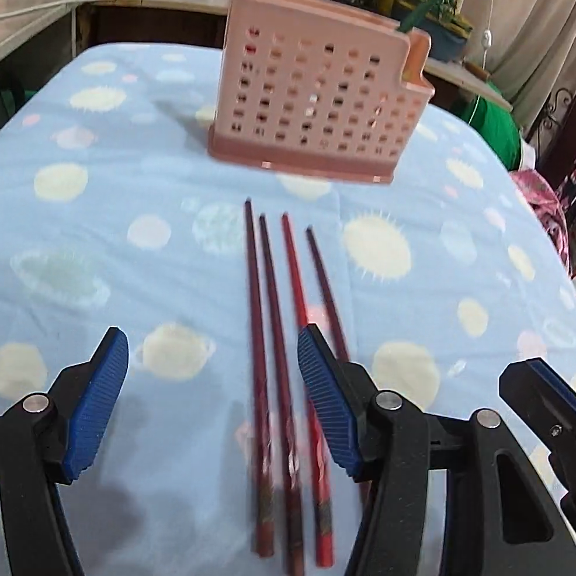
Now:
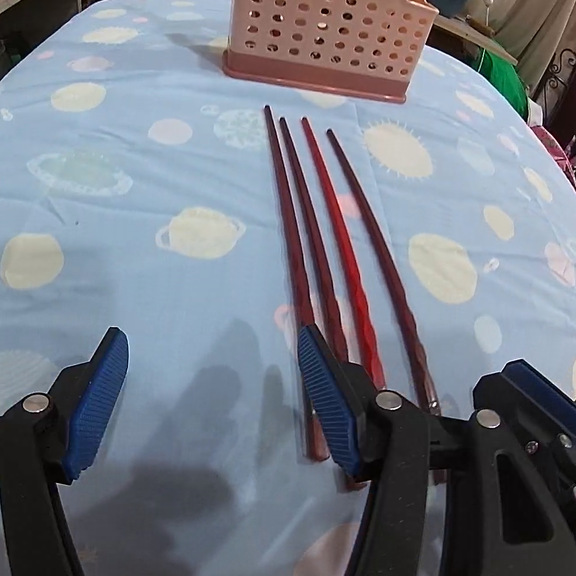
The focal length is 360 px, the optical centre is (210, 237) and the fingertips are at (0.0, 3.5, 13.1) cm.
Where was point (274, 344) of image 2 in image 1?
[234, 460]
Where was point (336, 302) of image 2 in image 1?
[294, 422]
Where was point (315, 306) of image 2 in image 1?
[273, 427]
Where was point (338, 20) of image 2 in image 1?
[328, 104]
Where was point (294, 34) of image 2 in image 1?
[282, 118]
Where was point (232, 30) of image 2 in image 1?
[219, 110]
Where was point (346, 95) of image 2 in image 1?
[331, 179]
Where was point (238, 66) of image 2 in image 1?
[222, 148]
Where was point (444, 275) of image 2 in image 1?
[406, 385]
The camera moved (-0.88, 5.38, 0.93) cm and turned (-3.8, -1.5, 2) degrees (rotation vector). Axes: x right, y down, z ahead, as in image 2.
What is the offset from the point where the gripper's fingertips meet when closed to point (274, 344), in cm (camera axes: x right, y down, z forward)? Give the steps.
Same point in image 1: (234, 460)
Lens distortion: too large to triangulate
Depth by eye ≈ 15.3 cm
Right of the camera ≈ 2.8 cm
Down from the camera ≈ 4.8 cm
Offset = (right, down, depth) − fingertips = (2.8, 4.8, 15.3) − (0.0, 3.5, 13.1) = (2.8, 1.3, 2.2) cm
Would the fingertips close on that exact spot? no
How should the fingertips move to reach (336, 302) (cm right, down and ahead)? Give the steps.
Same point in image 1: (294, 422)
Lens distortion: too large to triangulate
Depth by eye ≈ 16.5 cm
Right of the camera ≈ 6.1 cm
Down from the camera ≈ 3.2 cm
Offset = (right, down, depth) − fingertips = (6.1, 3.2, 16.5) − (0.0, 3.5, 13.1) = (6.1, -0.3, 3.4) cm
Would the fingertips close on that exact spot? no
